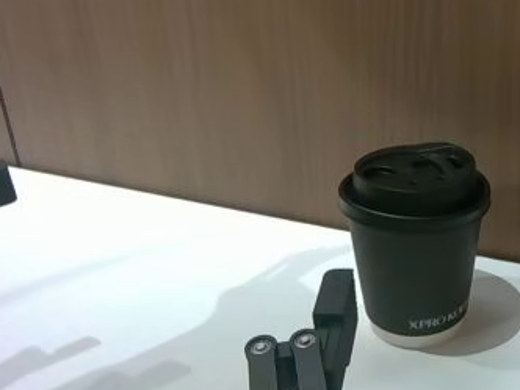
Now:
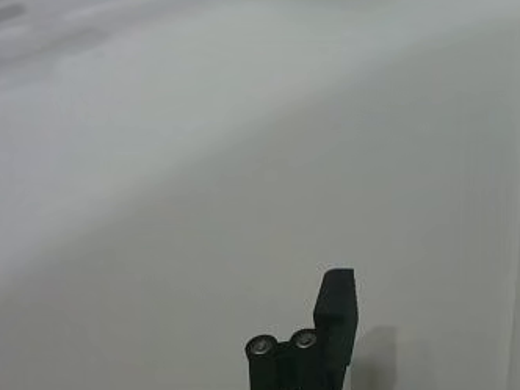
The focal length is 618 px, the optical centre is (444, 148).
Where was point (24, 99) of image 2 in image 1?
out of view
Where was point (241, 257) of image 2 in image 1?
out of view
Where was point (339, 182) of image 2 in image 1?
out of view
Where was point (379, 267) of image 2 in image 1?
out of view
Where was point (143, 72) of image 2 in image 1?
out of view
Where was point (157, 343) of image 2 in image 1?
out of view
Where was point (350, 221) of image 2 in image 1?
out of view
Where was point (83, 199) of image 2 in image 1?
out of view
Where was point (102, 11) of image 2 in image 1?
out of view
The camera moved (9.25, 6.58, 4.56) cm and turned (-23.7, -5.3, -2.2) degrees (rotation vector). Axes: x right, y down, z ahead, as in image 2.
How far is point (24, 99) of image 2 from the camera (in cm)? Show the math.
In image 1: out of view, so can't triangulate
Depth by eye ≈ 27.4 cm
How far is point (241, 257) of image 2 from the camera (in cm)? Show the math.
In image 1: out of view, so can't triangulate
Depth by eye ≈ 21.4 cm
